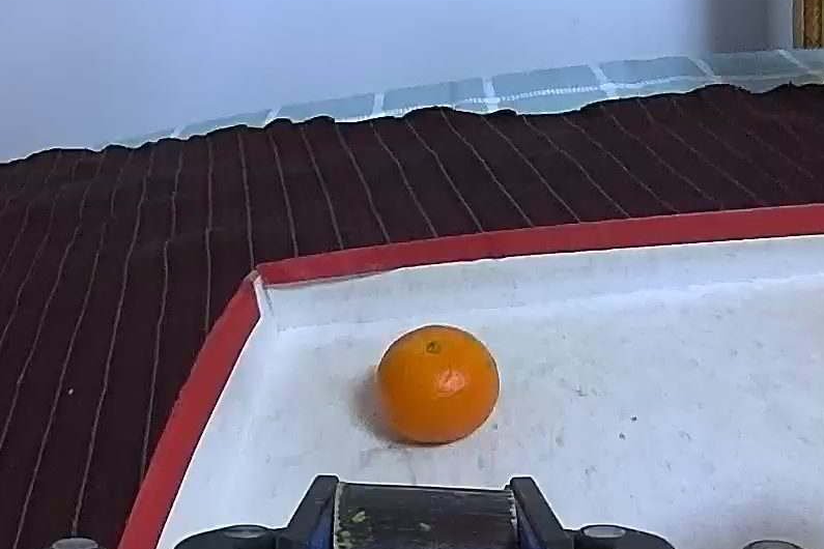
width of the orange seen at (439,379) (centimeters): 4.1
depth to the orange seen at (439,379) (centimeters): 25.4
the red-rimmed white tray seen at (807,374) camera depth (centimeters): 26.3
